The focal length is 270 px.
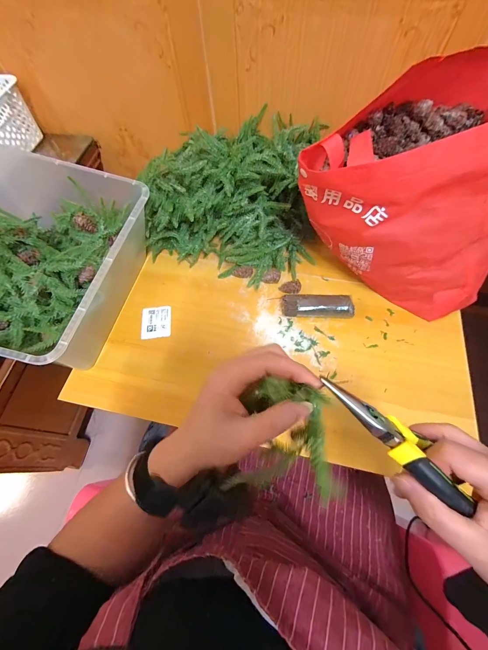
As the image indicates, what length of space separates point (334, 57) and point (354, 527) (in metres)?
0.742

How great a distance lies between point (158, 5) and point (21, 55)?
0.340 meters

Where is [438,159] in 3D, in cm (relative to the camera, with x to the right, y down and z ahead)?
(20.7, -17.7, 28.9)

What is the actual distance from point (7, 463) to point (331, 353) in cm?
72.2

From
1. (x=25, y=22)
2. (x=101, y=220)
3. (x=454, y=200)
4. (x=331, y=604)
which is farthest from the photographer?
(x=25, y=22)

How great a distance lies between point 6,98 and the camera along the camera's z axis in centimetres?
58.3

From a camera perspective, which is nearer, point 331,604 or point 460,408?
point 331,604

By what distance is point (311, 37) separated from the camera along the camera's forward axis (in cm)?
45.1

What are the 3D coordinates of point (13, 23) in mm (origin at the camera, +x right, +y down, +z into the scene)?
(-441, -579, 521)

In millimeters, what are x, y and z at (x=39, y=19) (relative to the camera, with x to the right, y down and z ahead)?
(-389, -582, 517)

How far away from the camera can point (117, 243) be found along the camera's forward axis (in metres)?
0.367

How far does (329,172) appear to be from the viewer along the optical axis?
30.8cm

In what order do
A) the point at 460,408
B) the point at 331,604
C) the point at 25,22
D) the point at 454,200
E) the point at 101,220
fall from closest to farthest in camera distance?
the point at 331,604 → the point at 454,200 → the point at 460,408 → the point at 101,220 → the point at 25,22

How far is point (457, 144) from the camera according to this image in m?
0.284

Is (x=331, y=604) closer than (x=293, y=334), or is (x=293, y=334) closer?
(x=331, y=604)

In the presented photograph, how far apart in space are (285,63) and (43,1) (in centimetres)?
46.1

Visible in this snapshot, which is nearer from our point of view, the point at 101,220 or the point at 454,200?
the point at 454,200

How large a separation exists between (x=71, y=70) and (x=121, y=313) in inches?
22.31

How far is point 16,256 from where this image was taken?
38.5cm

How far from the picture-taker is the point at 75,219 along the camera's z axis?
45.4 centimetres

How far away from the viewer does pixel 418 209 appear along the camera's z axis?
12.99 inches

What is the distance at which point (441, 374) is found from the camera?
399 mm

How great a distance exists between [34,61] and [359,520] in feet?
3.413
